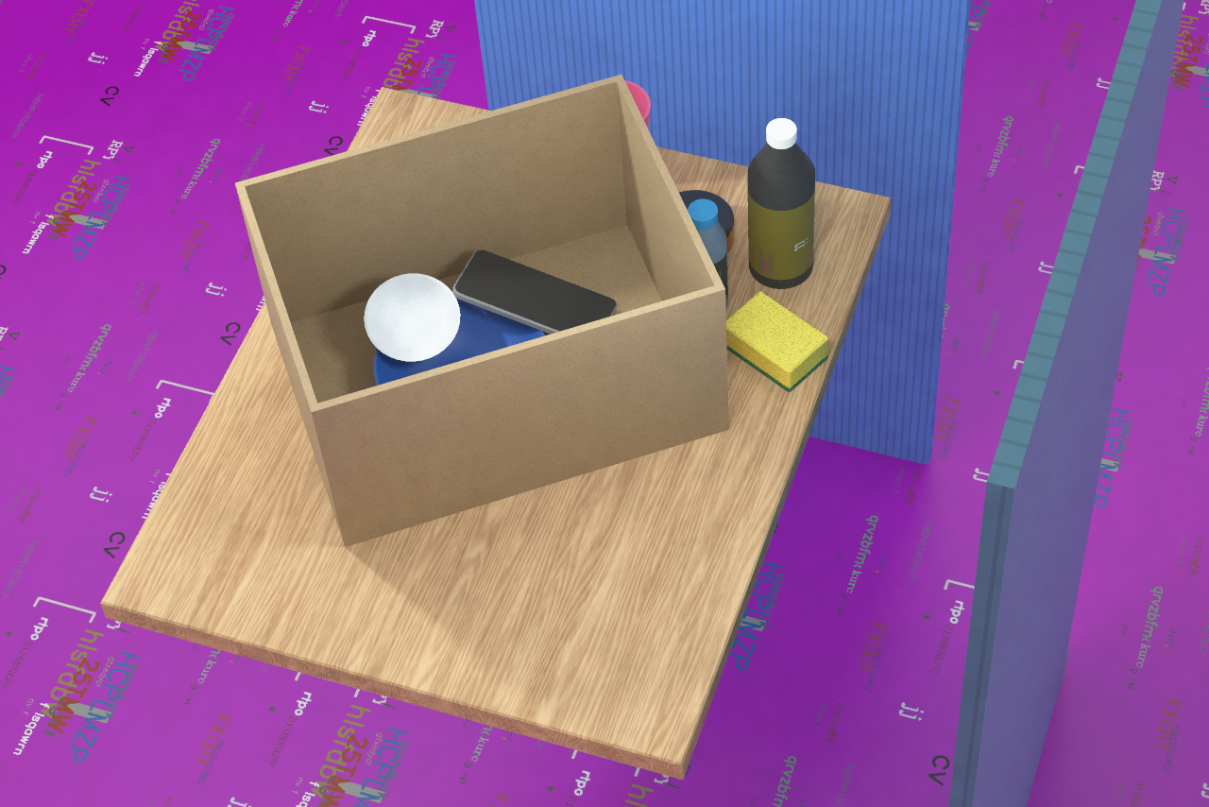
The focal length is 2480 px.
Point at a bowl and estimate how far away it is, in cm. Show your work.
Pixel: (412, 317)
Opposite edges: (365, 317), (459, 317)
Apparent span = 459 − 365 = 94 px
Actual span ≈ 9.6 cm
Distance = focal length × actual span ÷ apparent span = 2480 × 9.6 ÷ 94 = 253.3 cm
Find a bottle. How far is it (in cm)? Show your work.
Pixel: (781, 210)
Opposite edges: (748, 203), (814, 203)
Apparent span = 814 − 748 = 66 px
Actual span ≈ 6.7 cm
Distance = focal length × actual span ÷ apparent span = 2480 × 6.7 ÷ 66 = 251.8 cm
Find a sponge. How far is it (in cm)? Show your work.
Pixel: (775, 341)
Opposite edges: (755, 369), (794, 314)
Apparent span = √((794 − 755)² + (369 − 314)²) = 67 px
Actual span ≈ 6.9 cm
Distance = focal length × actual span ÷ apparent span = 2480 × 6.9 ÷ 67 = 255.4 cm
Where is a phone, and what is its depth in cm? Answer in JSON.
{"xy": [529, 294], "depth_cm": 252.9}
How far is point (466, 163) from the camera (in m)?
2.497
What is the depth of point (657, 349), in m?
2.344
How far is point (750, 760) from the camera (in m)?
3.238
